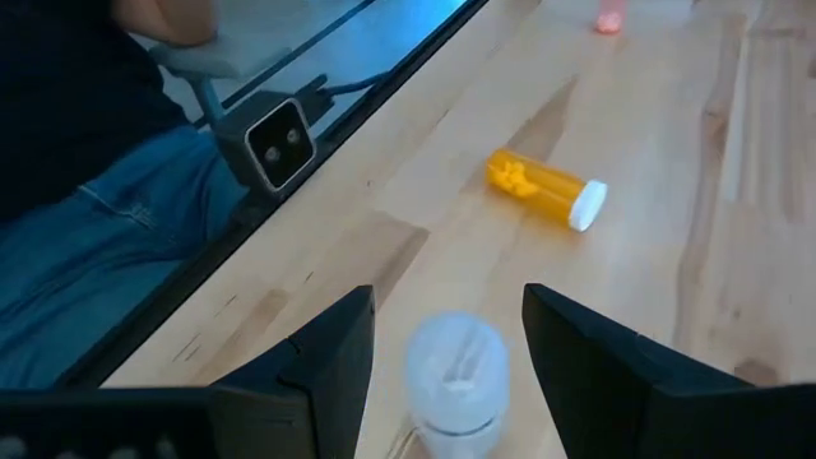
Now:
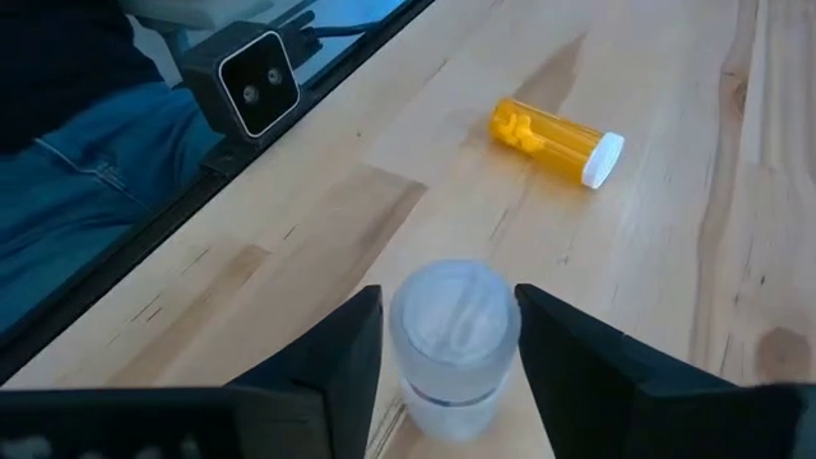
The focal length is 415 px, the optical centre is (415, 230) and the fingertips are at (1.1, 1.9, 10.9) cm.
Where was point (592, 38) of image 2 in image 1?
[582, 86]
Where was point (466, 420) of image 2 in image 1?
[471, 448]
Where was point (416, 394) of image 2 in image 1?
[427, 427]
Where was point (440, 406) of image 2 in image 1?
[448, 436]
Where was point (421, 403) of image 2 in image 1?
[432, 435]
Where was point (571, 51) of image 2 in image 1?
[562, 100]
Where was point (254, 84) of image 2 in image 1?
[275, 146]
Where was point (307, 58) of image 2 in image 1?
[322, 114]
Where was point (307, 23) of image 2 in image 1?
[322, 85]
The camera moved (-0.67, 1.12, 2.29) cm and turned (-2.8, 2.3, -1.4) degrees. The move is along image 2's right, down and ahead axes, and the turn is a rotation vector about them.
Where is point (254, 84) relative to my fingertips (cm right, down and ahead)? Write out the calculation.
In image 1: (275, 146)
Lens distortion: small
Without the rotation = (275, 146) rotated by (2.8, -2.3, 1.4) degrees = (257, 120)
Disparity in y = 120 - 84 = 36 px
Pixels from centre = 120 - 230 = -110 px
Depth = (focal length * move down - pixels from centre * move ahead) / disparity = (415 * 1.12 - (-110) * 2.29) / 36 = (464.8 - (-251.9)) / 36 = 716.7 / 36 = 19.9 cm
Right of the camera = (x - centre x) * depth / focal length = (254 - 415) * 19.9 / 415 = -7.7 cm
Down from the camera = (y - centre y) * depth / focal length = (84 - 230) * 19.9 / 415 = -7.0 cm
Offset = (right, down, depth) - fingertips = (-7.7, -7.0, 19.9) - (1.1, 1.9, 10.9) = (-8.8, -8.9, 9.0) cm
Between the fingers? no
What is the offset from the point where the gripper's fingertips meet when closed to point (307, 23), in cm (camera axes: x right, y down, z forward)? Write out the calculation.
In image 1: (322, 85)
Lens distortion: small
Without the rotation = (322, 85) rotated by (2.8, -2.3, 1.4) degrees = (306, 58)
Disparity in y = 58 - 23 = 35 px
Pixels from centre = 58 - 230 = -172 px
Depth = (focal length * move down - pixels from centre * move ahead) / disparity = (415 * 1.12 - (-172) * 2.29) / 35 = (464.8 - (-393.88)) / 35 = 858.68 / 35 = 24.5 cm
Right of the camera = (x - centre x) * depth / focal length = (307 - 415) * 24.5 / 415 = -6.4 cm
Down from the camera = (y - centre y) * depth / focal length = (23 - 230) * 24.5 / 415 = -12.2 cm
Offset = (right, down, depth) - fingertips = (-6.4, -12.2, 24.5) - (1.1, 1.9, 10.9) = (-7.5, -14.1, 13.6) cm
Between the fingers? no
